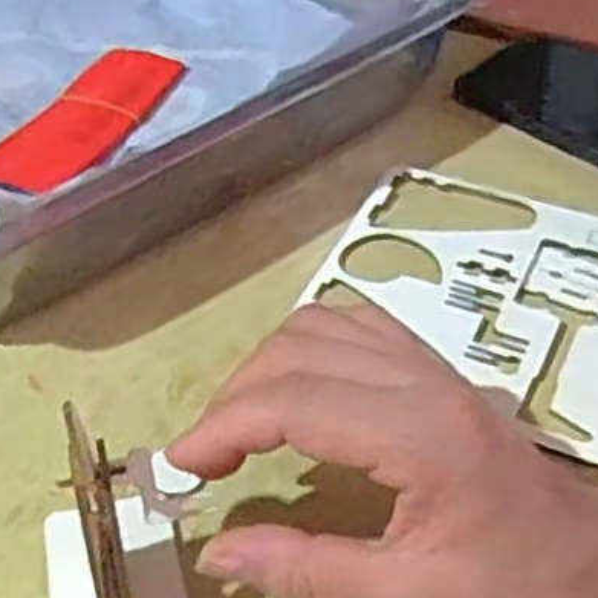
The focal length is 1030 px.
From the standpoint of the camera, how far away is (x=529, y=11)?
2.076 feet

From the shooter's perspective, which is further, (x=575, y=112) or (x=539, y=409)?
(x=575, y=112)

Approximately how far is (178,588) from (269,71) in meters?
0.327

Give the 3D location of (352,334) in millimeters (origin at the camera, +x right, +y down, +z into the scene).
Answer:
(17, 11, 337)

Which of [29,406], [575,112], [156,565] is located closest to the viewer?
[156,565]

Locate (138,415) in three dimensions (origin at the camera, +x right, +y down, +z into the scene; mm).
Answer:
(-66, 47, 420)

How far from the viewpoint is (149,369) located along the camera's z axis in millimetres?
434

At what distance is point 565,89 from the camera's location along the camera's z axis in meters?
0.574

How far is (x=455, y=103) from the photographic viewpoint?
587mm

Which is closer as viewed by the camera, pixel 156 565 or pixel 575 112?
pixel 156 565

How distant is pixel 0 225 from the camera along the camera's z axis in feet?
1.308

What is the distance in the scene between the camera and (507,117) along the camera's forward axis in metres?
0.575

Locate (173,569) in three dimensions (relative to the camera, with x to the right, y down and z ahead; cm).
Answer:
(-4.3, 9.3, 35.6)

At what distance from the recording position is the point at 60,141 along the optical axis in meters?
0.533

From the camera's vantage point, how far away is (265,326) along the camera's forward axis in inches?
17.90

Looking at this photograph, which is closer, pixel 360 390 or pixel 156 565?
pixel 360 390

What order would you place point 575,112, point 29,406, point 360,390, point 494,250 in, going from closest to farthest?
point 360,390 → point 29,406 → point 494,250 → point 575,112

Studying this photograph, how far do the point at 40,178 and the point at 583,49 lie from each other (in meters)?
0.327

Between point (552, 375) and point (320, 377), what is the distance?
0.156 metres

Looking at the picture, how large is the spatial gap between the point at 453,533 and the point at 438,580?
0.051 feet

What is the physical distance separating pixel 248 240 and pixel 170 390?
0.108 meters

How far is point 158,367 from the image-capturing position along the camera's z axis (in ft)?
1.423
